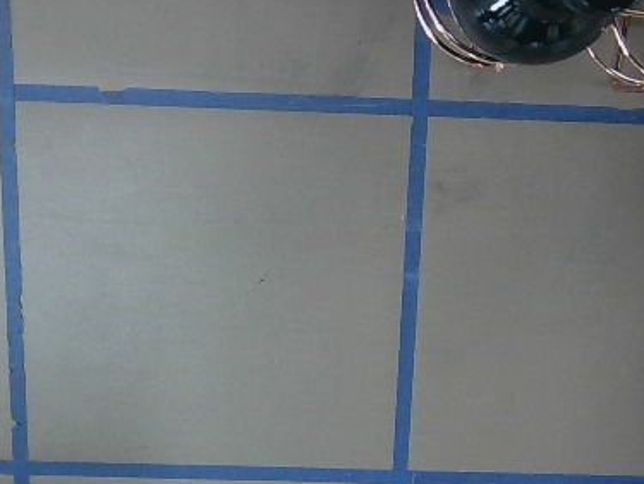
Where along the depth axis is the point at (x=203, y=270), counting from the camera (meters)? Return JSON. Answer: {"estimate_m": 0.501}
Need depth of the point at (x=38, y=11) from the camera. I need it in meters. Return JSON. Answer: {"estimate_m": 0.477}
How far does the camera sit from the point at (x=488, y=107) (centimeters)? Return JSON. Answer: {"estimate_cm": 47.2}
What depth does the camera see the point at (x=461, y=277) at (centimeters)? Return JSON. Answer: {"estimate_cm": 49.3}
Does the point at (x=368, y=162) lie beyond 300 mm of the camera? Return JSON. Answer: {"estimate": true}
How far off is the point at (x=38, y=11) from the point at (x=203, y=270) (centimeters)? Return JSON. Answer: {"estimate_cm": 17.8}
